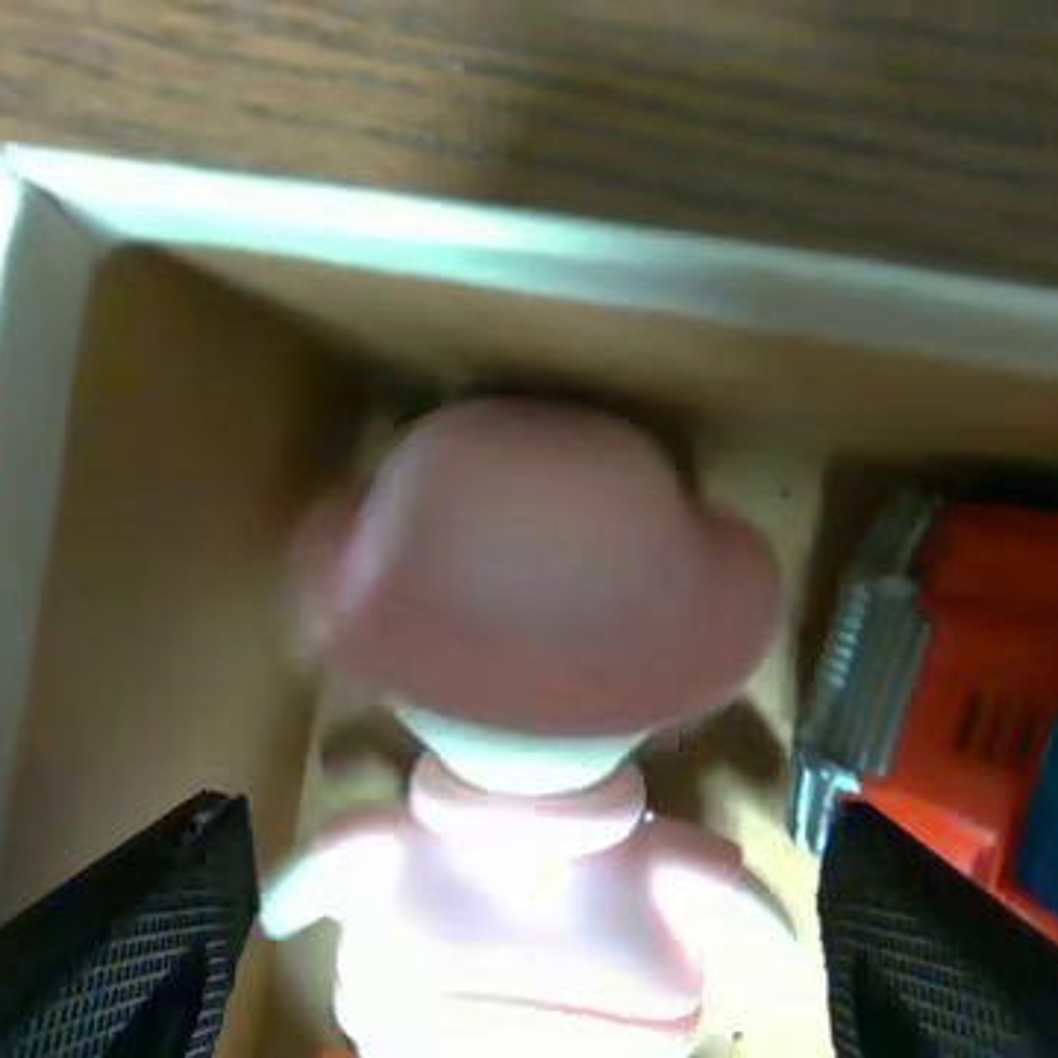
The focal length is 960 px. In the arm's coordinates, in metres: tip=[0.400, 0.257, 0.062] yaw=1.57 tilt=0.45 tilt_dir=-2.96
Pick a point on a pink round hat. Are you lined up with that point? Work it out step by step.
Pink round hat: pixel (536, 589)
Going straight down, the gripper lands at: (543, 800)
Error right in the picture ~ 0.000 m
Error up in the picture ~ 0.027 m
Picture right, in the arm's axes = (cos(yaw), sin(yaw)) = (cos(1.57), sin(1.57)) = (0.001, 1.000)
Picture up, in the arm's axes = (-sin(yaw), cos(yaw)) = (-1.000, 0.001)
Move = error right * picture right + error up * picture up = 0.000 * (0.001, 1.000) + 0.027 * (-1.000, 0.001) = (-0.027, 0.000) m
New position = tip + move = (0.400, 0.257) + (-0.027, 0.000) = (0.373, 0.257) m
Distance to move = sqrt((-0.027)**2 + 0.000**2) = 0.027 m
Lined up (within 0.02 m)? 0.027 >= 0.02, so no
